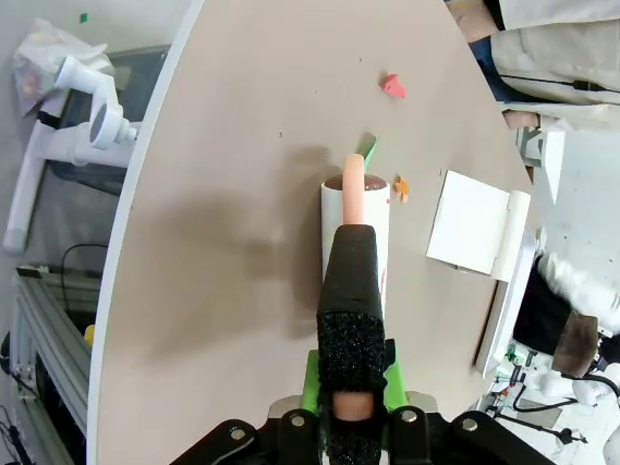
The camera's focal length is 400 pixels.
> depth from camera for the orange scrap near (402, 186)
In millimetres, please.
Its depth is about 348 mm.
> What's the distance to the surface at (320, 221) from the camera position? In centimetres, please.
The depth is 27 cm.
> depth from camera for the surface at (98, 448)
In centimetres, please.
I'd estimate 17 cm.
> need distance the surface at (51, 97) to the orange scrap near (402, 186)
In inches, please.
~33 in
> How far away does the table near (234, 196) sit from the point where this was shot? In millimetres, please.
It's about 215 mm away.
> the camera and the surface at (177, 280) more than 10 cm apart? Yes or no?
yes
